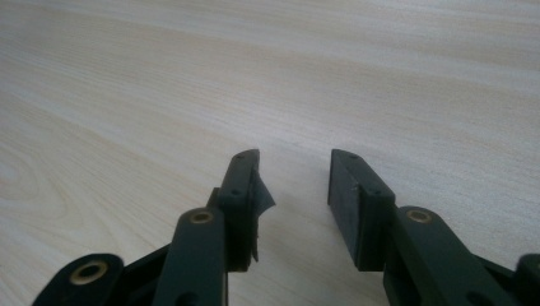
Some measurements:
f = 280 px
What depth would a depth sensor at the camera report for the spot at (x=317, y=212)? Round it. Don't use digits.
Eleven centimetres.
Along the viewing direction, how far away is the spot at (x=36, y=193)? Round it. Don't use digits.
Seventeen centimetres.
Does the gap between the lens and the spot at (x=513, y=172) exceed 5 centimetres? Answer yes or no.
Yes.
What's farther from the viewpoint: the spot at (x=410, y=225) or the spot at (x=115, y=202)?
The spot at (x=115, y=202).
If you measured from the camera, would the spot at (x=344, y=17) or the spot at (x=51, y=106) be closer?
The spot at (x=344, y=17).
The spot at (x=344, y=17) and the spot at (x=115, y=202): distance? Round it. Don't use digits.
Fifteen centimetres.
